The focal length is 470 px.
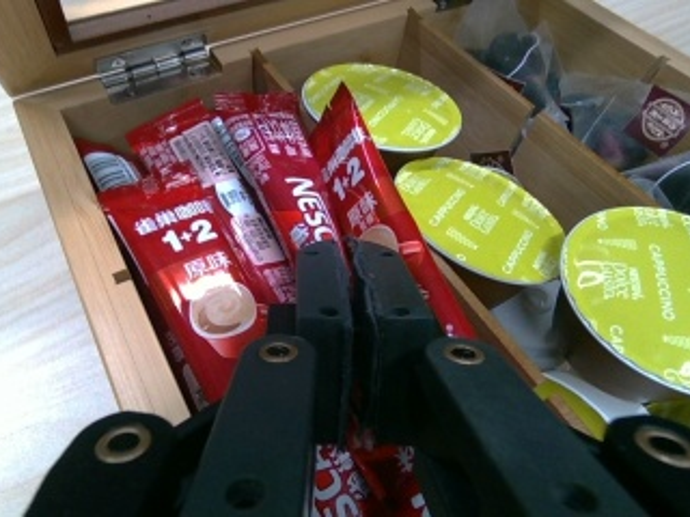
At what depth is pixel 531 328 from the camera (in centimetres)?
13.3

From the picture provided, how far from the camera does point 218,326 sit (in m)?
0.103

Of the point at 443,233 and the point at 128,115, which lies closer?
the point at 443,233

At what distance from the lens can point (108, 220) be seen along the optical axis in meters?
0.117

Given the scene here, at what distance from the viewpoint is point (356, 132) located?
127mm

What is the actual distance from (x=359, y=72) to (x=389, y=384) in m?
0.127

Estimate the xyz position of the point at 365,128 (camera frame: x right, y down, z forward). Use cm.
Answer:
(0.5, -3.5, 12.8)

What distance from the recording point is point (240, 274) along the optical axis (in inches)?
4.41

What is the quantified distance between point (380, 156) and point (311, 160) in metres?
0.021

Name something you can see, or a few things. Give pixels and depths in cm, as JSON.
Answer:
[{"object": "green-lidded coffee capsules", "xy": [479, 216], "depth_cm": 13.3}, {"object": "red coffee stick", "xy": [378, 231], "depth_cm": 11.3}, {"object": "dark tea bags", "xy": [654, 119], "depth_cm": 18.0}]

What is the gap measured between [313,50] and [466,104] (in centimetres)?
6.1

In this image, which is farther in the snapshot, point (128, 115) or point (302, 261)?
point (128, 115)

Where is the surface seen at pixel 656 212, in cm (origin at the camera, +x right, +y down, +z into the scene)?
(8.3, -1.2, 13.2)

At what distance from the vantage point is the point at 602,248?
0.124 metres

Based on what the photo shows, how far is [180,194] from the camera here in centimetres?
12.4

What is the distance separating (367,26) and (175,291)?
132 millimetres

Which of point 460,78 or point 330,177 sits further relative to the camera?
point 460,78

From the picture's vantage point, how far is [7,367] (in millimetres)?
162
